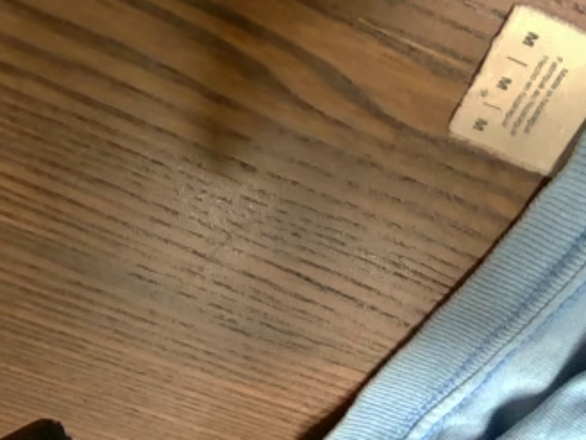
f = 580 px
point x=125, y=84 depth from viewpoint	11.7 centimeters
point x=486, y=385 distance from lens	14.5 centimeters
nearer item, point x=501, y=72 vs point x=177, y=245	point x=501, y=72
d(point x=326, y=186, point x=177, y=245)	3.8 centimeters
lens-to-point x=111, y=43 distance	11.4 centimeters
dist point x=486, y=385 to point x=501, y=72	8.2 centimeters
distance between point x=363, y=58 and point x=111, y=43	4.7 centimeters
depth reading for point x=326, y=186	12.3 centimeters
